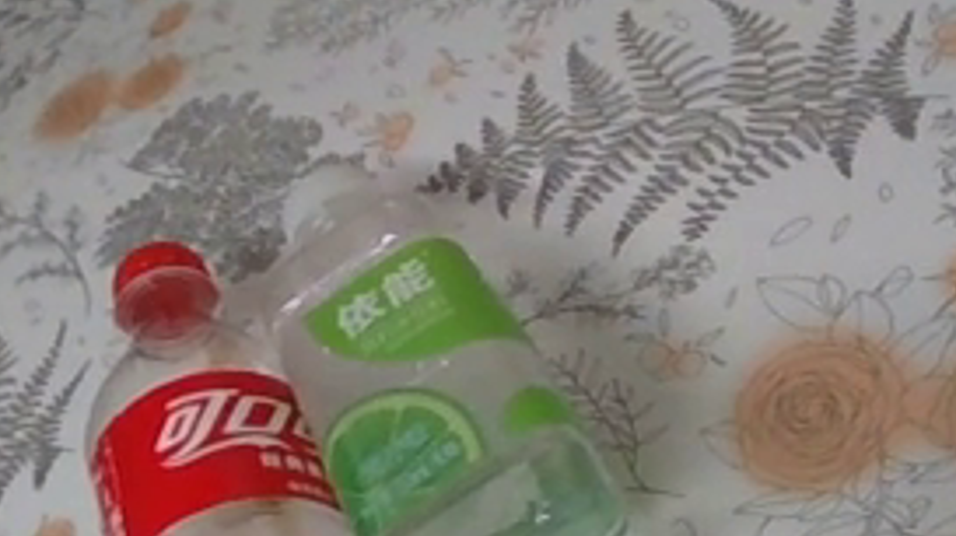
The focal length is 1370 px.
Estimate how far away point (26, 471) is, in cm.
45.0
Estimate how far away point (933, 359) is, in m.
0.33
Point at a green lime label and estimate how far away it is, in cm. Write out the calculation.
Position in the image: (418, 303)
Endpoints: (310, 324), (488, 286)
Size in pixels = sqrt((488 - 310)^2 + (324 - 286)^2) = 182 px
True size ≈ 4.7 cm
Depth = focal length * true size / size in pixels = 1370 * 4.7 / 182 = 35.4 cm
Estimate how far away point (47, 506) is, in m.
0.43
